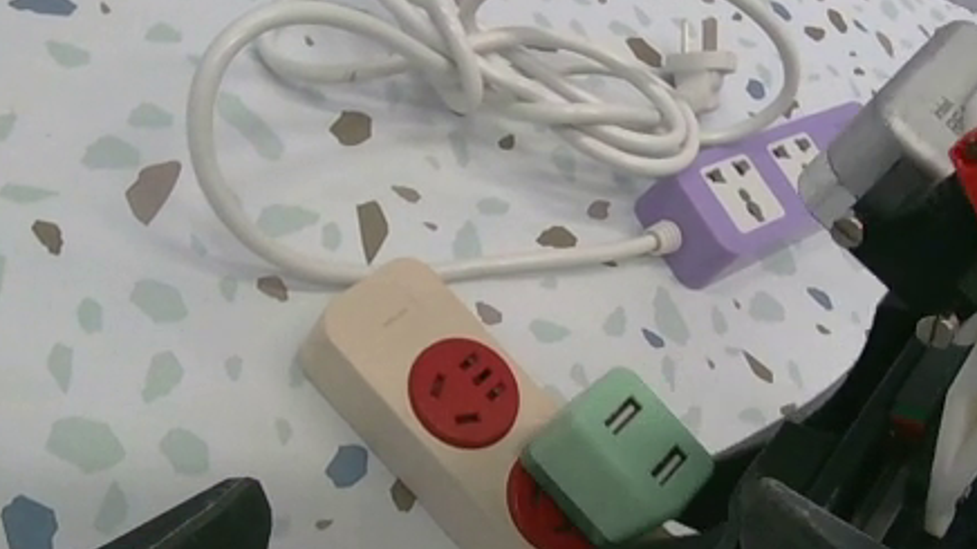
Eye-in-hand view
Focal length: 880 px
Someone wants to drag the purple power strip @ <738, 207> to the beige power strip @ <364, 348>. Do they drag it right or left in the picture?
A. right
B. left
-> B
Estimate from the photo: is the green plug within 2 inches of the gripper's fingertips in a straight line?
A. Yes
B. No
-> B
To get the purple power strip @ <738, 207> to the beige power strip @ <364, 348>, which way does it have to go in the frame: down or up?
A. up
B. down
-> B
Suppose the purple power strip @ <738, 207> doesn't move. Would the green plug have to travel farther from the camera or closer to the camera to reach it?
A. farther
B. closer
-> A
